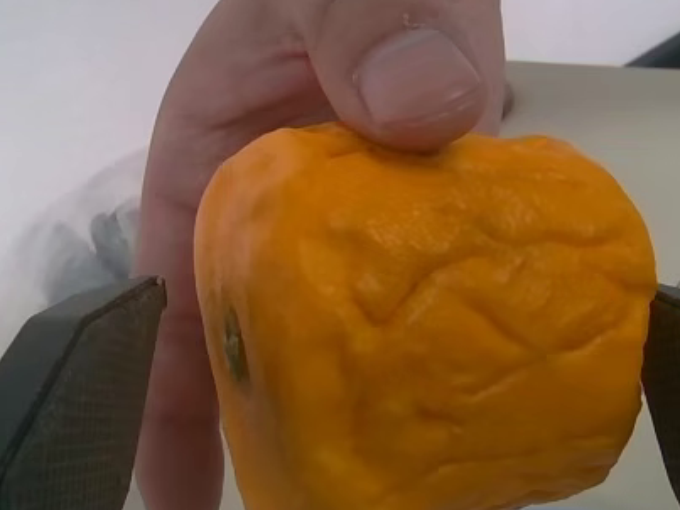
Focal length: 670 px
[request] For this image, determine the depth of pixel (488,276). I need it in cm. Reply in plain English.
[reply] The estimated depth of pixel (488,276) from the camera is 7.9 centimeters.
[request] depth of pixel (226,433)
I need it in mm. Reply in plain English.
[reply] The camera sees pixel (226,433) at a depth of 105 millimeters.
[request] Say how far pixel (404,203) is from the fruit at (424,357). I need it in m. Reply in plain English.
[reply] Straight-line distance, pixel (404,203) to the fruit at (424,357): 0.019 meters.
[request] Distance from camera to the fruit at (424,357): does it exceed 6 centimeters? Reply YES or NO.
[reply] YES
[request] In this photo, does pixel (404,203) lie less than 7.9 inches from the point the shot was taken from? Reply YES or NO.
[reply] YES
